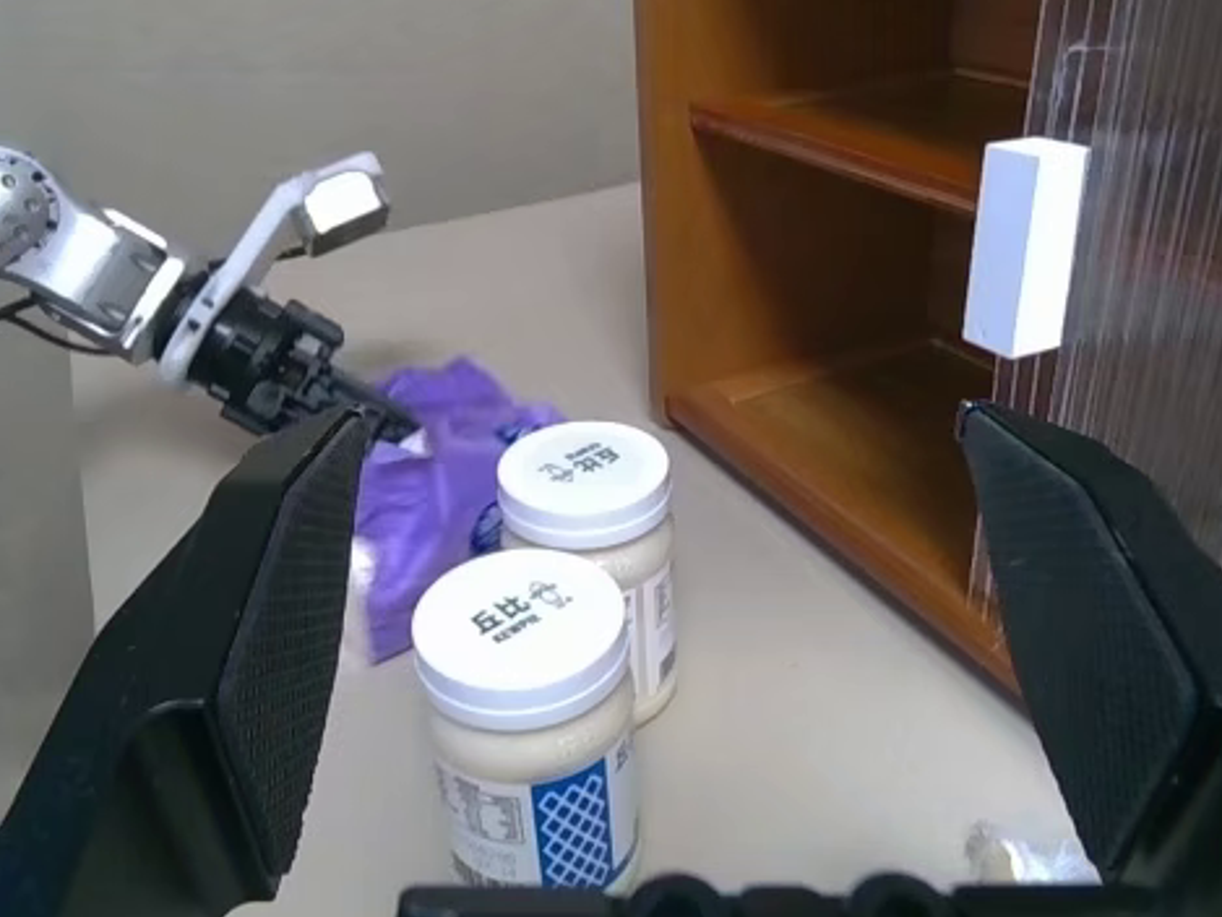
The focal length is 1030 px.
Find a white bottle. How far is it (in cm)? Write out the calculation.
Position in the image: (522, 639)
Endpoints: (432, 733), (631, 714)
Size in pixels = sqrt((631 - 432)**2 + (733 - 714)**2) = 200 px
True size ~ 5.2 cm
Distance = focal length * true size / size in pixels = 1030 * 5.2 / 200 = 26.8 cm
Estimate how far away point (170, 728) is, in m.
0.067
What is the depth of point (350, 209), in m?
0.457
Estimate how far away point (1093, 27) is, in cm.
25.8
